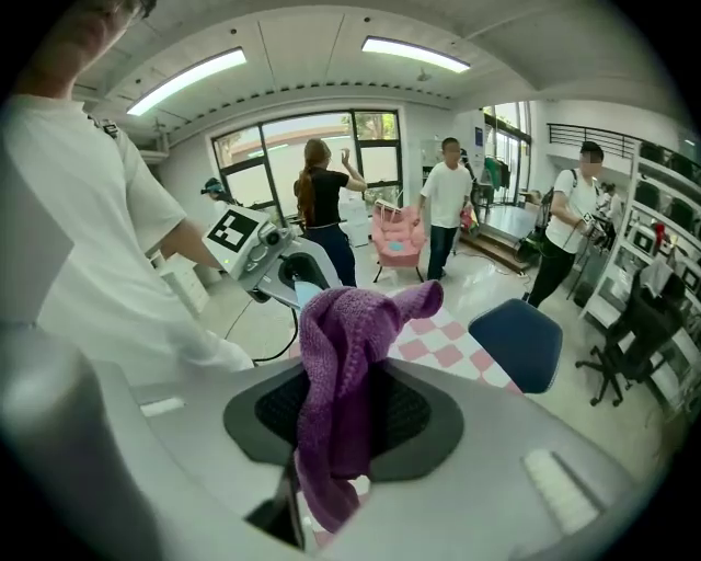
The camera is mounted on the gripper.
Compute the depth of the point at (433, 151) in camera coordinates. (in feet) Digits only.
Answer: 7.8
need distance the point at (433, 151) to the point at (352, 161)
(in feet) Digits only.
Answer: 5.2
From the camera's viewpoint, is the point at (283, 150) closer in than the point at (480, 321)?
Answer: no
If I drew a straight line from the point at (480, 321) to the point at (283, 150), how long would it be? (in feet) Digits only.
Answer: 12.3
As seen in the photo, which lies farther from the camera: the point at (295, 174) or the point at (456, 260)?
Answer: point at (295, 174)
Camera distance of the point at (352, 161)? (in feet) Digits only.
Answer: 9.8
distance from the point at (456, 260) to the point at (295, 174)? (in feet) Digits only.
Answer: 10.8
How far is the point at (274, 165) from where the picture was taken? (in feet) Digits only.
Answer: 8.9
